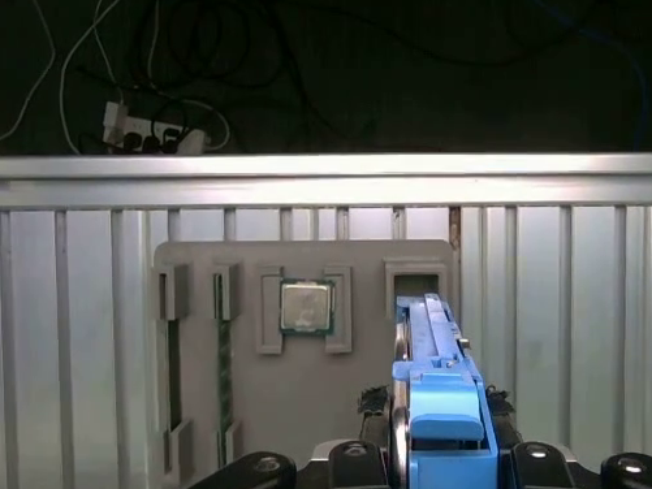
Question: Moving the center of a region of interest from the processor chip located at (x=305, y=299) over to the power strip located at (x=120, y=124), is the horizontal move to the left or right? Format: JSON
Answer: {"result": "left"}

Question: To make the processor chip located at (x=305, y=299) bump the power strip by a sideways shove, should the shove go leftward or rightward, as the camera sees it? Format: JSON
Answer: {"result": "leftward"}

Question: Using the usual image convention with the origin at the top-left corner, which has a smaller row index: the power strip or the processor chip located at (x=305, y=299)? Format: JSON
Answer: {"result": "the power strip"}

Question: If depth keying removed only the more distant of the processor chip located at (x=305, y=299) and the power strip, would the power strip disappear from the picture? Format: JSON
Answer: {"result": "yes"}

